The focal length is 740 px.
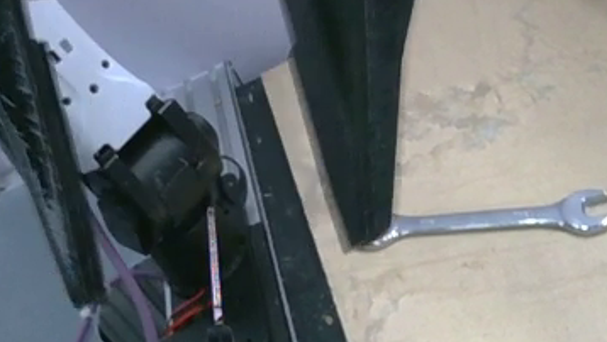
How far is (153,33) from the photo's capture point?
75.7 cm

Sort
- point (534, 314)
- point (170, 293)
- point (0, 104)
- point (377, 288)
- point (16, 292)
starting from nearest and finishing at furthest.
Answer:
1. point (0, 104)
2. point (534, 314)
3. point (377, 288)
4. point (170, 293)
5. point (16, 292)

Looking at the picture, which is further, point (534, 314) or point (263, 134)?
point (263, 134)

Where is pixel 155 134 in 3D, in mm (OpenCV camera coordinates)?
(-94, -23, 460)

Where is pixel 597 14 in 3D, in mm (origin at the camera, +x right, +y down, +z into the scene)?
(233, -124, 614)

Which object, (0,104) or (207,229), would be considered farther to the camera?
(207,229)

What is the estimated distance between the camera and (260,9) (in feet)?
2.484

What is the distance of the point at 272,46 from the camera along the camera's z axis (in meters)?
0.783

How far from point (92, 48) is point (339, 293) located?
23.0cm

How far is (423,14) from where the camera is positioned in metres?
0.719

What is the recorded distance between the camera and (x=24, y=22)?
0.408 ft

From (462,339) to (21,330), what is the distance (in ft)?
1.214

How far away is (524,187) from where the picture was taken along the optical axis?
1.683ft

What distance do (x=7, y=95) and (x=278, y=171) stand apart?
1.672 feet

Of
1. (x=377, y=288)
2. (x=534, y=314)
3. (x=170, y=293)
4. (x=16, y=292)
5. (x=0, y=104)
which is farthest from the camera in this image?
(x=16, y=292)

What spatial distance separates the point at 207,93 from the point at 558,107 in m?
0.356

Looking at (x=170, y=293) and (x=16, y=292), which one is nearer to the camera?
(x=170, y=293)

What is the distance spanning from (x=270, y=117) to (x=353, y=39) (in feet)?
1.831

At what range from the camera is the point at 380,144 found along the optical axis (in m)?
0.149

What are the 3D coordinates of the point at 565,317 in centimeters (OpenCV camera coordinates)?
(14.8, 8.4, 43.0)

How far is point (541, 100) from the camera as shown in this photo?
56.7 centimetres

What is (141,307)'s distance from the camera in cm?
54.9

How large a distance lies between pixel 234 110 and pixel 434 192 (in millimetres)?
254
